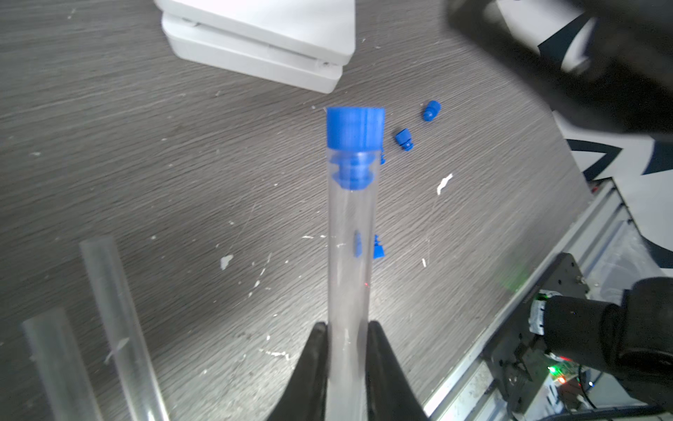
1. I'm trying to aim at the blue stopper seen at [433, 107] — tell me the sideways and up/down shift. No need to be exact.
0.11 m to the right, 0.06 m up
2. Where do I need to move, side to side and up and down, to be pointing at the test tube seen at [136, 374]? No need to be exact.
0.13 m to the left, 0.07 m down
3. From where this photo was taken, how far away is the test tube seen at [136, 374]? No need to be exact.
0.15 m
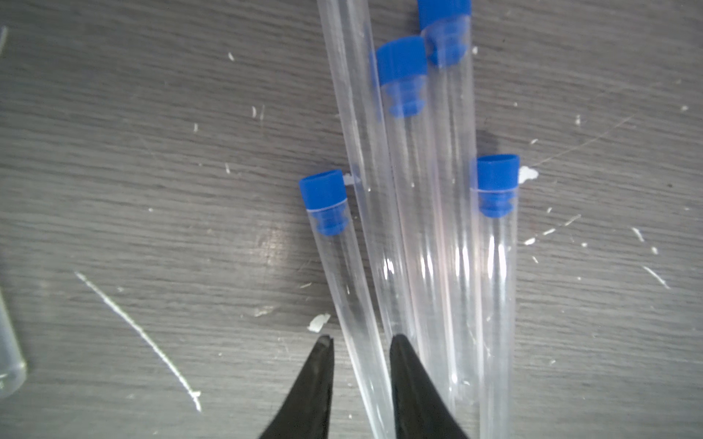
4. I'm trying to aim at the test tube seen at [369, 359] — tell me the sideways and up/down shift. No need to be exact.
0.01 m to the right, 0.02 m down
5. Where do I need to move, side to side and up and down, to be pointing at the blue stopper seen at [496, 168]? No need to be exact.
0.05 m to the right, 0.06 m up
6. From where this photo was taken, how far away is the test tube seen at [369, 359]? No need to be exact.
0.11 m
